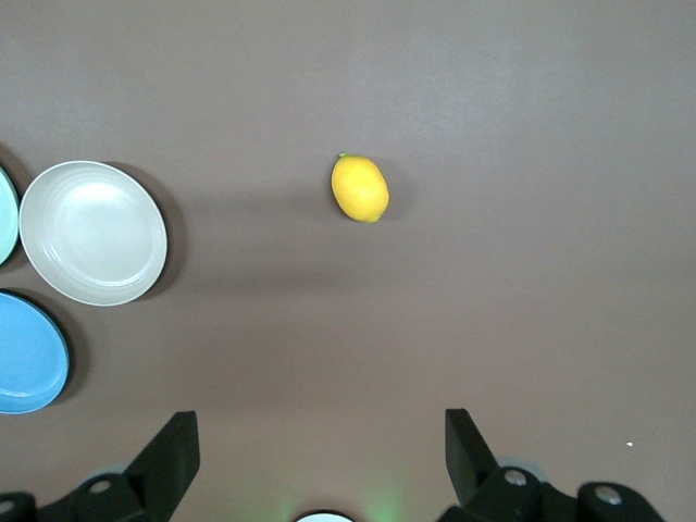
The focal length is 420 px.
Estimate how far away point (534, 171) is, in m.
0.539
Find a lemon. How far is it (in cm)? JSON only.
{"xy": [359, 184], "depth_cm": 49.5}
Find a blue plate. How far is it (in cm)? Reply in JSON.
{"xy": [35, 361], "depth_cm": 61.5}
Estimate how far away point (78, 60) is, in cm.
52.1
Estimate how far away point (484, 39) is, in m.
0.500
